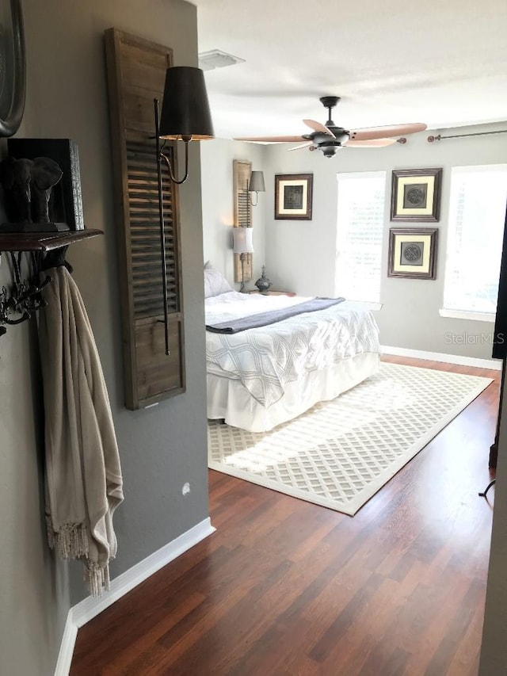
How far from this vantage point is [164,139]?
7.53ft

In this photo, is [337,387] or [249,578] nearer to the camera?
[249,578]

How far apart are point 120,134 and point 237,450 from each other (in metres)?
2.45

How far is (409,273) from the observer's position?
246 inches

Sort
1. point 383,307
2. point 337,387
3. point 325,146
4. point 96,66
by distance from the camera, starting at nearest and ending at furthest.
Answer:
point 96,66 → point 325,146 → point 337,387 → point 383,307

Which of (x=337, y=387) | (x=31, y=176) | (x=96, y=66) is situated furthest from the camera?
(x=337, y=387)

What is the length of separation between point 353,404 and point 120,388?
298cm

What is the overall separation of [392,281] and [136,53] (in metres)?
4.77

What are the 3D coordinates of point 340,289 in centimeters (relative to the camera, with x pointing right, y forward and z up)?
(109, 689, 61)

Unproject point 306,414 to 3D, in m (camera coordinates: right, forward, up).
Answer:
(0.46, 4.67, -0.65)

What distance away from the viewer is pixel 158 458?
256 centimetres

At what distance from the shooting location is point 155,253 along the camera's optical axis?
7.76 ft

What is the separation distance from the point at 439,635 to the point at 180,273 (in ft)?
6.14

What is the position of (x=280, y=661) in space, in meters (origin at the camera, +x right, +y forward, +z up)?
(0.10, 2.08, -1.23)

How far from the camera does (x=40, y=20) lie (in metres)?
1.86

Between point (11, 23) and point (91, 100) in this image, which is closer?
point (11, 23)

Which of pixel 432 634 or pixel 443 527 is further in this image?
pixel 443 527

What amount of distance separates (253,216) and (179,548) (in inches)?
200

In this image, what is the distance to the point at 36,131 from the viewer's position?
190 centimetres

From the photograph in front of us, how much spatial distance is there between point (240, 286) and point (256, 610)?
501 cm

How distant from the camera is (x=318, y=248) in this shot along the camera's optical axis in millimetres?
6895

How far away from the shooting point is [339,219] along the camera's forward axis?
21.9 feet

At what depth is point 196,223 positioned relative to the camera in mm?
2609
